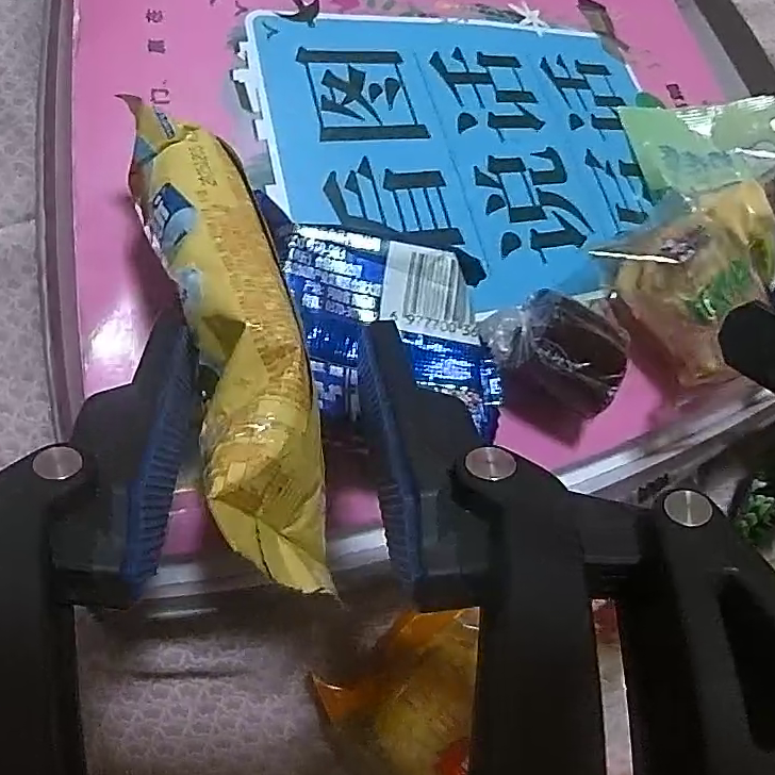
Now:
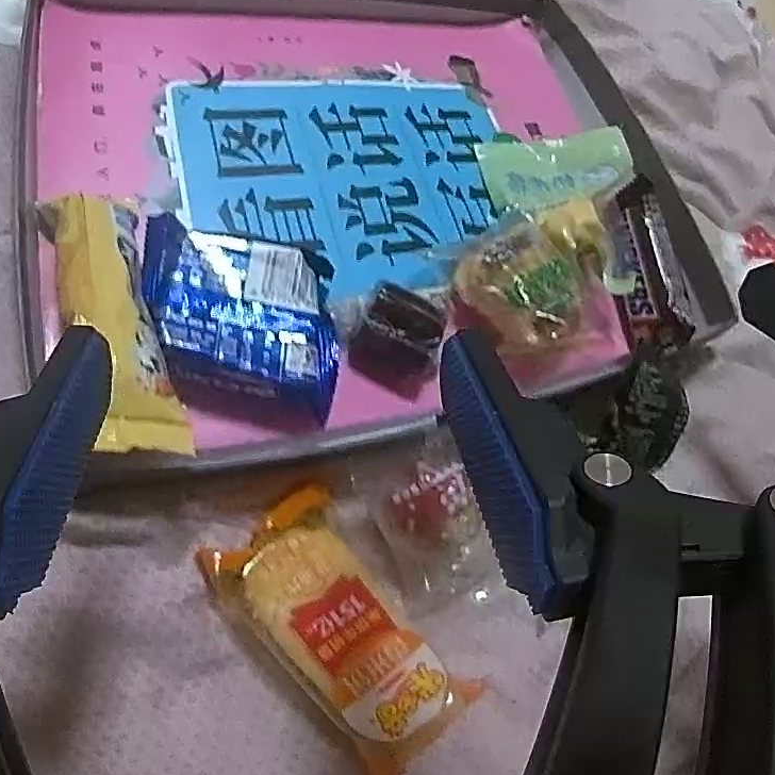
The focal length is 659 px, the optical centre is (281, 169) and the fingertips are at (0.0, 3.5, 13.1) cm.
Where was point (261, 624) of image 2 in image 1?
[399, 772]
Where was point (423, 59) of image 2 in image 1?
out of view
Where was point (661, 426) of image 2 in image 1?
out of view
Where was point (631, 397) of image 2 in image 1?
out of view
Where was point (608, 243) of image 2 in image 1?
out of view
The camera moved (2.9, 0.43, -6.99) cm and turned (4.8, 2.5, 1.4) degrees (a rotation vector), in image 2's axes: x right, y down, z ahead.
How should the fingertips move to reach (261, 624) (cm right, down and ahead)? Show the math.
Same point in image 1: (399, 772)
Lens distortion: too large to triangulate
Depth ≈ 15.4 cm
Right of the camera ≈ -0.6 cm
Down from the camera ≈ 12.9 cm
Offset = (right, down, depth) - fingertips = (-0.6, 12.9, 15.4) - (0.0, 3.5, 13.1) = (-0.6, 9.4, 2.3) cm
Between the fingers? no
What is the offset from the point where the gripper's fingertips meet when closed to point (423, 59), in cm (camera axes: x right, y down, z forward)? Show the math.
Same point in image 1: out of view, so can't triangulate
Depth ≈ 34.6 cm
Right of the camera ≈ 7.6 cm
Down from the camera ≈ -6.0 cm
Offset = (right, down, depth) - fingertips = (7.6, -6.0, 34.6) - (0.0, 3.5, 13.1) = (7.6, -9.5, 21.5) cm
Between the fingers? no
